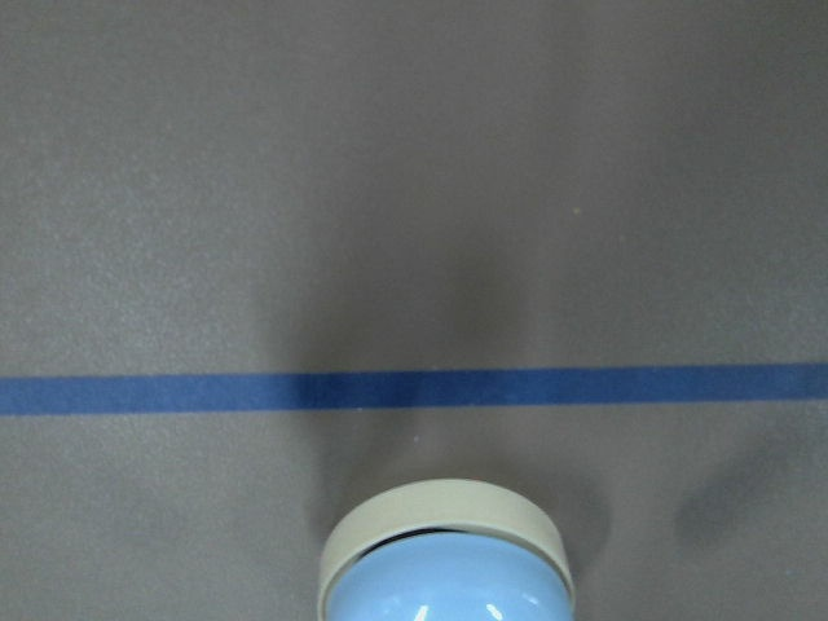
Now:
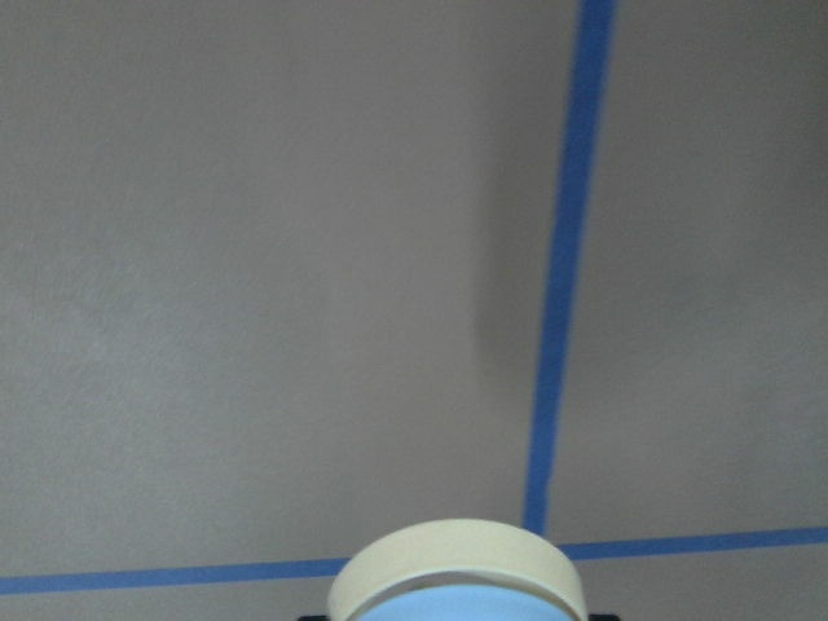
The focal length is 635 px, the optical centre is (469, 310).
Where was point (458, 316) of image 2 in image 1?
out of view
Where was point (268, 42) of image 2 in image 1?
out of view
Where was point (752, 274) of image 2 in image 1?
out of view
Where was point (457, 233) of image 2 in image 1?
out of view
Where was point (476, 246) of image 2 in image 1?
out of view
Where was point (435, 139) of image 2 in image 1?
out of view
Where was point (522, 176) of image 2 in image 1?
out of view
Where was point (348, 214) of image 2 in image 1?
out of view
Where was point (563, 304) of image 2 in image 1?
out of view
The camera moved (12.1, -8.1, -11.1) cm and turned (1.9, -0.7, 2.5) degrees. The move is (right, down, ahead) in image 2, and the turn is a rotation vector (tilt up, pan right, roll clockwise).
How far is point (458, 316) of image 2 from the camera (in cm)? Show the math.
In image 1: out of view, so can't triangulate
Depth by eye ≈ 19.7 cm
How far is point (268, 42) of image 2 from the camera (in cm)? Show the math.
In image 1: out of view, so can't triangulate
Depth by eye ≈ 15.9 cm
